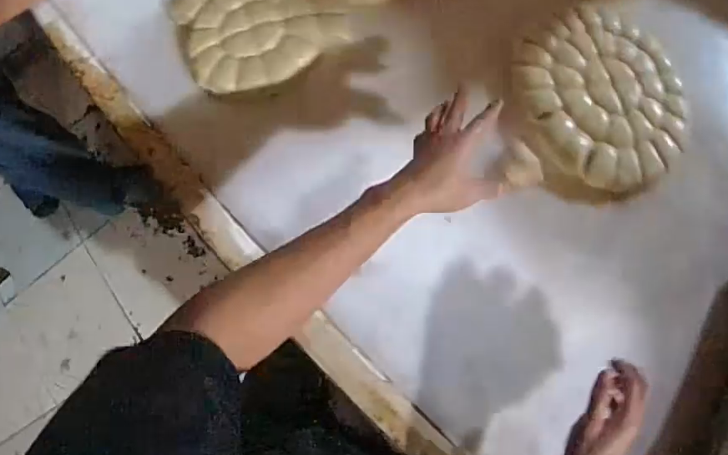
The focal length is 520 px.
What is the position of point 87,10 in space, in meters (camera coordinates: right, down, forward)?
(-0.508, -0.395, 0.788)

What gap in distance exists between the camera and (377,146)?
0.61 metres

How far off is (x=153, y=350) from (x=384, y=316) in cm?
27.0

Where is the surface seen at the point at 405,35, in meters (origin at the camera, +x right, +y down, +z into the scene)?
(0.056, -0.235, 0.606)

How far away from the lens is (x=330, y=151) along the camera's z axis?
61.4cm

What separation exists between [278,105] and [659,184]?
0.49m

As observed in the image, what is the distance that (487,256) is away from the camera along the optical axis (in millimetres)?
561

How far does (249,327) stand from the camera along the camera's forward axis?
39.1cm

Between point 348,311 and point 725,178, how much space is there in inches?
20.57

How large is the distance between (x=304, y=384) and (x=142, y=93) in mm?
601

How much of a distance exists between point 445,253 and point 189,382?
1.050ft

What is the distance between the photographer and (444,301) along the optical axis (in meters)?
0.56

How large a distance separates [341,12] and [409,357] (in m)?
0.43

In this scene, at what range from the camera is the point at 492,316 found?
0.56 meters

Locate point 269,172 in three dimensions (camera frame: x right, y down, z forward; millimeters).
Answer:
(-114, -66, 612)

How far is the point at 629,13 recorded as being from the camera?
1.988ft

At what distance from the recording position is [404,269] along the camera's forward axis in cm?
56.2

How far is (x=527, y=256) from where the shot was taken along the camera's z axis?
561mm
